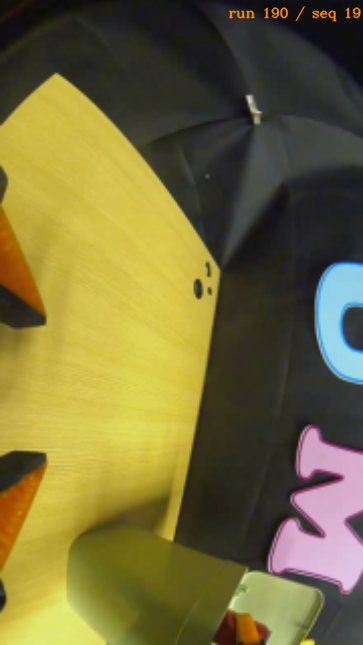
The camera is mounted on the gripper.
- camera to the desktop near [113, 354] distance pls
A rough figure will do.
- roughly 42 cm
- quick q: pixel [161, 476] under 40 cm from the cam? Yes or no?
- no
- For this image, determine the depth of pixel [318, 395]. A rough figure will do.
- roughly 50 cm
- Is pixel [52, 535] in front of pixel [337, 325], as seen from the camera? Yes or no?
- yes
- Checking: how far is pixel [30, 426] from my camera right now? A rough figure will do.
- roughly 26 cm
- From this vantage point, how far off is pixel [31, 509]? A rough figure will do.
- roughly 23 cm
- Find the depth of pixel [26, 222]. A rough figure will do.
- roughly 27 cm
